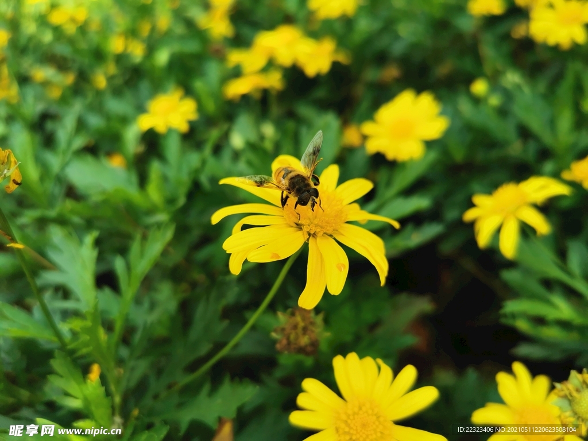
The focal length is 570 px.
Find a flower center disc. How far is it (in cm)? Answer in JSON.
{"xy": [318, 216], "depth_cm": 13.8}
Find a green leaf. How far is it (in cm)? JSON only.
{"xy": [213, 403], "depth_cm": 15.0}
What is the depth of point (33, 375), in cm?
16.6
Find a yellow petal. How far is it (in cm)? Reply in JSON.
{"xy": [244, 210], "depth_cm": 14.0}
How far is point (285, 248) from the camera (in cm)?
13.0
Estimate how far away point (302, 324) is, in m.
0.148
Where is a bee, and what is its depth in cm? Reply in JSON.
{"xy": [295, 178], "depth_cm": 13.9}
